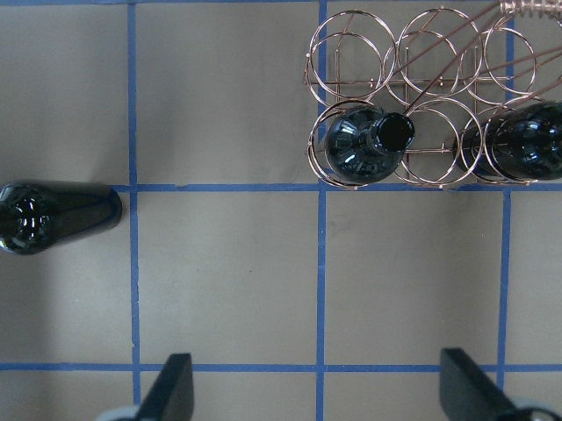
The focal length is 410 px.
[request] Q: fingertip offset to the bottle @ (44, 214) in gripper frame? Give it in meters. Digits only. Positive means left and up and forward.
[reply] [0.232, 0.035, 0.217]
